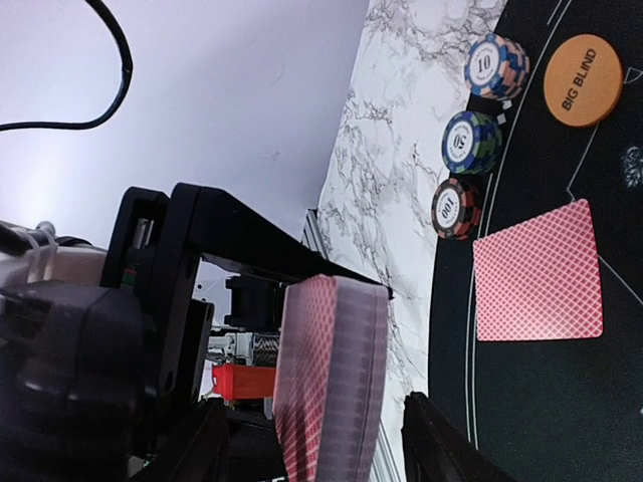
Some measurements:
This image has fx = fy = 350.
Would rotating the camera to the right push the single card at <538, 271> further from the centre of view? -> no
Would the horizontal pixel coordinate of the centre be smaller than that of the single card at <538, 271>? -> yes
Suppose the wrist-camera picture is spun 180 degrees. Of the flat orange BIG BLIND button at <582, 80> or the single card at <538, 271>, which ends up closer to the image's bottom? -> the flat orange BIG BLIND button
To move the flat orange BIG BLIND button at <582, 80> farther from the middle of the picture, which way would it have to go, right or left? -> right
